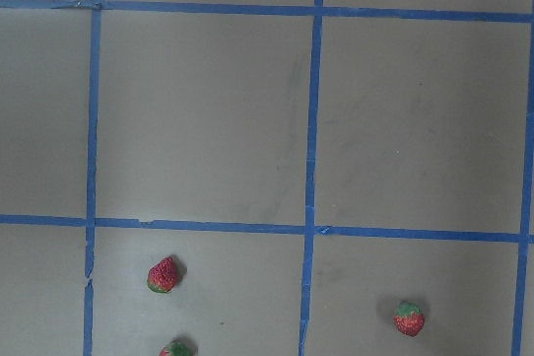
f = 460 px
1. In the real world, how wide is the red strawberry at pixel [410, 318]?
3.0 centimetres
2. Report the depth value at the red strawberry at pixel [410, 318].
47.9 centimetres
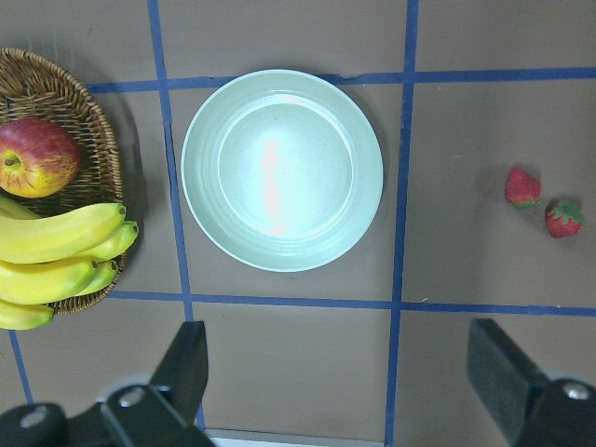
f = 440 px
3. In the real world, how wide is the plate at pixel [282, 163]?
19.6 centimetres
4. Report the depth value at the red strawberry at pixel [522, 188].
39.6 centimetres
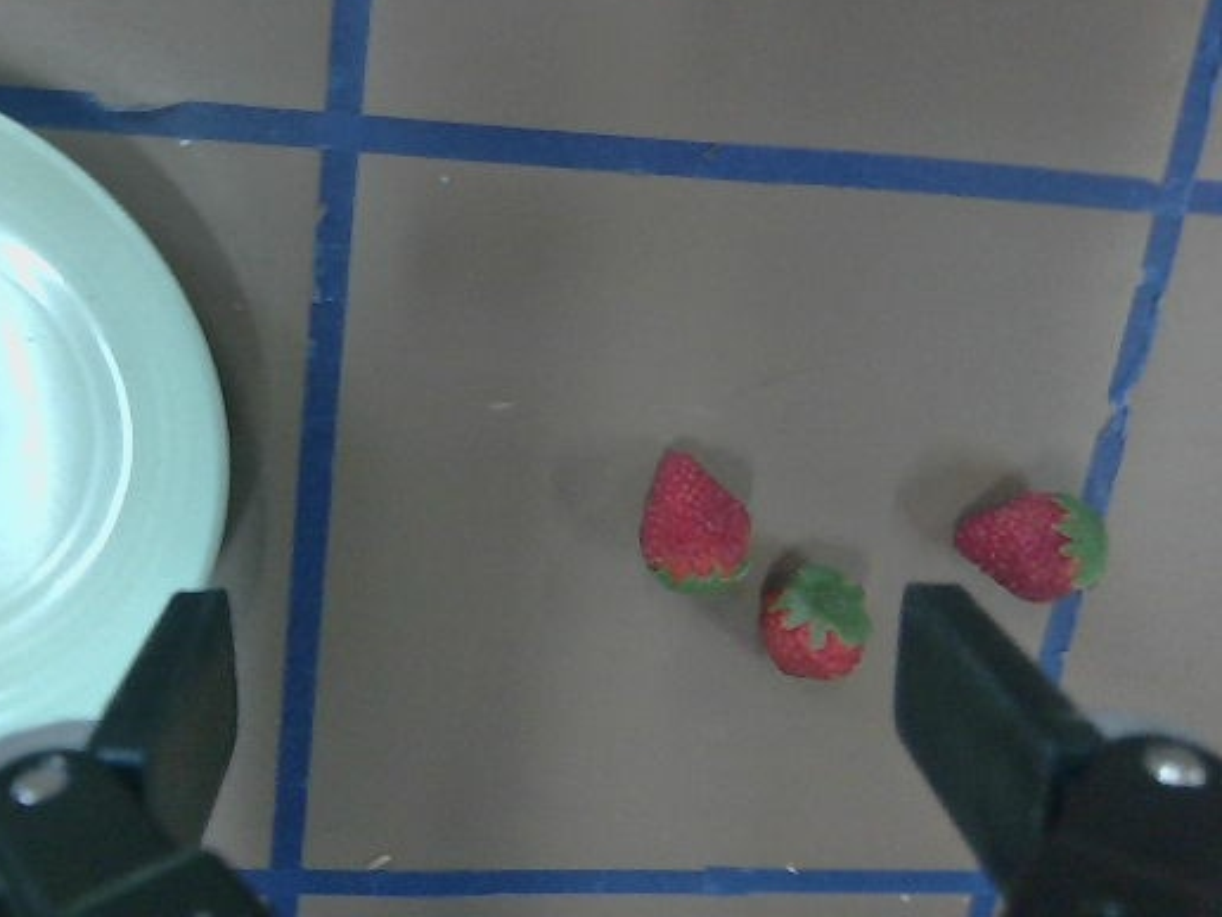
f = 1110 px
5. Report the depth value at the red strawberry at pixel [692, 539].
30.2 centimetres
